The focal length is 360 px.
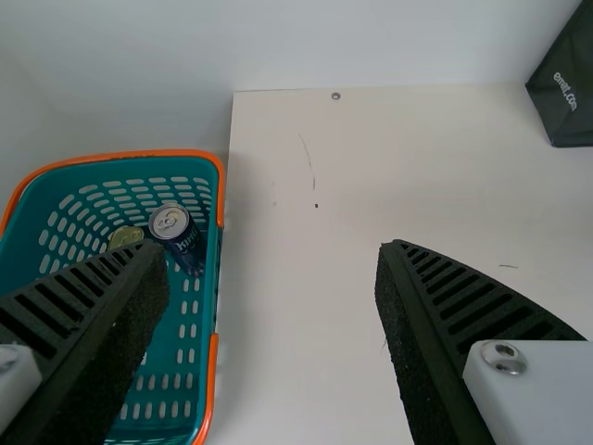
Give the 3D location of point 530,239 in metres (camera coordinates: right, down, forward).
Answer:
(0.308, 0.030, 0.472)

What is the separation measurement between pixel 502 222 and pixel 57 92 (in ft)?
2.355

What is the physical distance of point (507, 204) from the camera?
1.631 feet

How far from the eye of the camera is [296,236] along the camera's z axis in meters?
0.484

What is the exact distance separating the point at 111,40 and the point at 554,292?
2.251 ft

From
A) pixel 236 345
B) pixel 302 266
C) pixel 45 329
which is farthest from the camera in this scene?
pixel 302 266

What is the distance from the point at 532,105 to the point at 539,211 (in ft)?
0.649

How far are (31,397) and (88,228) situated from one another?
1.892 ft

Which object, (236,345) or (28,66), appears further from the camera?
(28,66)

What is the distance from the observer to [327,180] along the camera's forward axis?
523 mm

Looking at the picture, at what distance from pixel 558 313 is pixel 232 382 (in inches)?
15.51

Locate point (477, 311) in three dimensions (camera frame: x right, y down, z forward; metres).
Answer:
(0.042, 0.022, 0.083)

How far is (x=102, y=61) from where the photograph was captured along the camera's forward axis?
55.0 cm

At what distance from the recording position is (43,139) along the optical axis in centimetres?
60.4

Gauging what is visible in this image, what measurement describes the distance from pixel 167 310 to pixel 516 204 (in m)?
0.550

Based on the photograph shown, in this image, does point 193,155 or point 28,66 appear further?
point 28,66

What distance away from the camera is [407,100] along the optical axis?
1.929 ft

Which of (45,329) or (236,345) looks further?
(236,345)

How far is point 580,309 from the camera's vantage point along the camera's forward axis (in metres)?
0.430

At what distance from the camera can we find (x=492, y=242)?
47.2cm

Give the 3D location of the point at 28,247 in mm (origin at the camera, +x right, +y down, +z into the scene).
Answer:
(-343, 38, 456)

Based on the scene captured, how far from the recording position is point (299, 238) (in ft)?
1.583

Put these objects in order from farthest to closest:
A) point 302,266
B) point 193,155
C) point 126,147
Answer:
point 126,147 > point 193,155 > point 302,266
